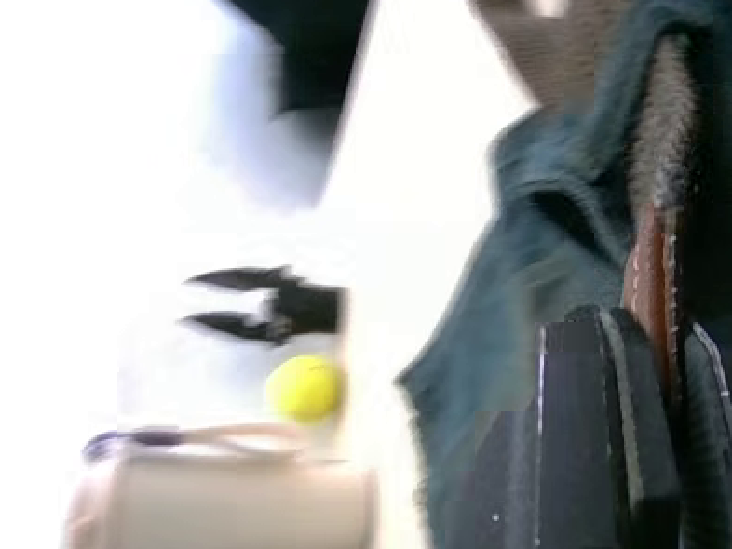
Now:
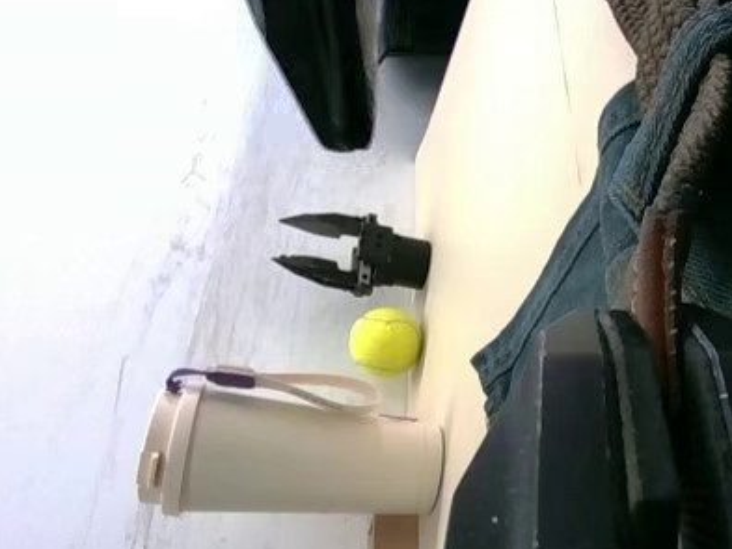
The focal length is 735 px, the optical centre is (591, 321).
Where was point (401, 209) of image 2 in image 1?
[308, 259]
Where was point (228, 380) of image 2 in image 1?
[153, 439]
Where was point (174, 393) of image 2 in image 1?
[95, 459]
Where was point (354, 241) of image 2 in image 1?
[271, 292]
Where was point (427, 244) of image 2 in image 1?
[339, 290]
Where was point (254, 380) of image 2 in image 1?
[179, 437]
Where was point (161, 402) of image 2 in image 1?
[84, 469]
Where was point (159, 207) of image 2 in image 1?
[56, 275]
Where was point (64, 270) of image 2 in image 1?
out of view
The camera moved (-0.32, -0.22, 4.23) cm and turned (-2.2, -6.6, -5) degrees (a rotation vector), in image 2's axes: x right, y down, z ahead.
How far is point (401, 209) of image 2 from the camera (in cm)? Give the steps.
In image 1: (308, 259)
Lens distortion: small
Without the rotation = (308, 259) rotated by (2.2, 6.6, 5) degrees = (408, 213)
Disparity in x = 408 - 401 = 7 px, too small to triangulate
Depth by eye ≈ 83.3 cm
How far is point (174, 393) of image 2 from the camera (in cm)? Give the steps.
In image 1: (95, 459)
Lens distortion: small
Without the rotation = (95, 459) rotated by (2.2, 6.6, 5) degrees = (204, 385)
Disparity in x = 204 - 174 = 30 px
Pixels from centre = 204 - 591 = -387 px
Depth = (focal length · move right - pixels from centre · move ahead) / disparity = (735 · (-0.32) - (-387) · 4.23) / 30 = (-235.2 - (-1637.01)) / 30 = 1401.81 / 30 = 46.7 cm
